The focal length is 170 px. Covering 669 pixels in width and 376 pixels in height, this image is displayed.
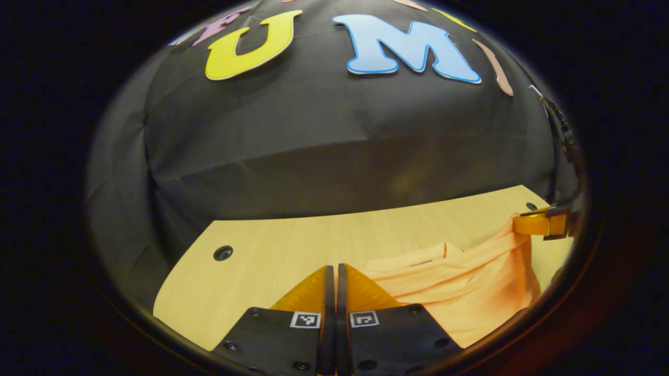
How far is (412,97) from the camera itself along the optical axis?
0.880ft

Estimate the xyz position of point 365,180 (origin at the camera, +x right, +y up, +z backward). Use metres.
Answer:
(0.070, 0.029, -0.367)

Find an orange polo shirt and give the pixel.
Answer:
(460, 284)

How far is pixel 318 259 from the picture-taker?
0.272 metres

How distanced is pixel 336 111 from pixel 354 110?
0.036m

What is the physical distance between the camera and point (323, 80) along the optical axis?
273mm

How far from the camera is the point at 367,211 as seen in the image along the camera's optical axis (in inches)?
16.16

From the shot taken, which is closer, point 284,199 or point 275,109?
point 275,109

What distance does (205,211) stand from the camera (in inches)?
17.95

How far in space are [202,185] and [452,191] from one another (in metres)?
0.739

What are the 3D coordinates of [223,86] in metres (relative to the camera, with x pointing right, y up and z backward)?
(-0.284, 0.308, -0.270)

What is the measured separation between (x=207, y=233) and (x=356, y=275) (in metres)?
0.470

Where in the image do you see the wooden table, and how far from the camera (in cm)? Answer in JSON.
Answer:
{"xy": [292, 246], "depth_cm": 31.1}

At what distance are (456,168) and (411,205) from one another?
6.49 inches

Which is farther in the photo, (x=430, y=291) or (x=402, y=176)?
(x=402, y=176)

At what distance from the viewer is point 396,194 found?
0.381 meters

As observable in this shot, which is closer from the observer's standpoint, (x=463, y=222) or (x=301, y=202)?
(x=463, y=222)

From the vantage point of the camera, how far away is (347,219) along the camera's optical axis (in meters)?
0.374

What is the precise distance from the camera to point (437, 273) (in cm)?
17.6
